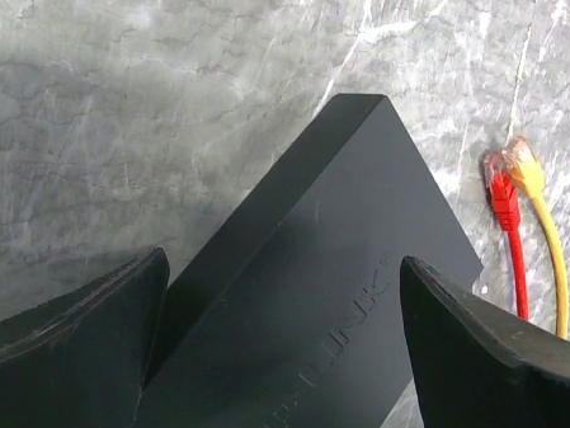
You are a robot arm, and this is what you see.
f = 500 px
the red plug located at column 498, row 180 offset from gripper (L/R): 10.3 centimetres right
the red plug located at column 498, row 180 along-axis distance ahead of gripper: 8.6 centimetres
